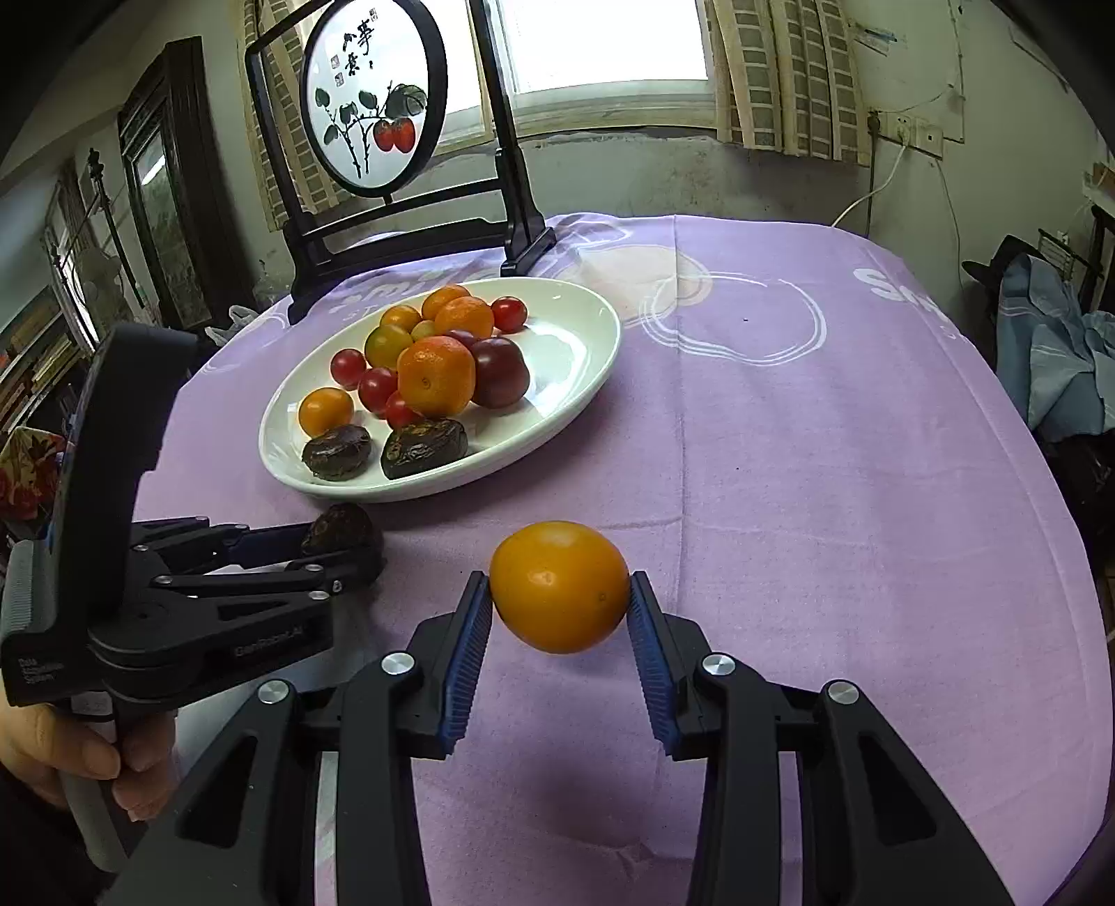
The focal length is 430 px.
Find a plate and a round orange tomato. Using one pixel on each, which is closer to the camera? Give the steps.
Plate: at (579, 335), depth ≈ 28.9 cm
Round orange tomato: at (558, 582), depth ≈ 10.4 cm
Compare the depths: 10.4 < 28.9
Closer to the camera: round orange tomato
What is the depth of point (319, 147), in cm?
40.1
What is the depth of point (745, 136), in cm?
55.6
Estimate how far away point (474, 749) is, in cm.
13.2
